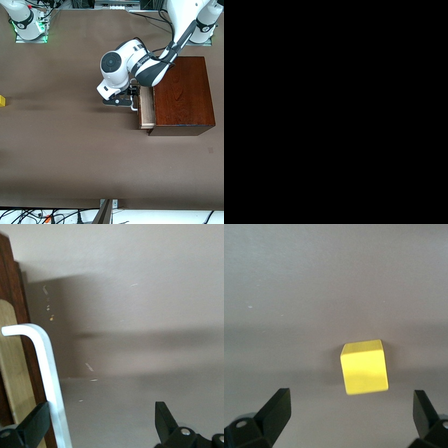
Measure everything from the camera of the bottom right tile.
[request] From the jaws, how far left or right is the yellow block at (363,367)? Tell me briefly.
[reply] 7 mm right, roughly.
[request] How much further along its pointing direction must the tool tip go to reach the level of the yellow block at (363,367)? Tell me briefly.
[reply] Something like 78 mm.
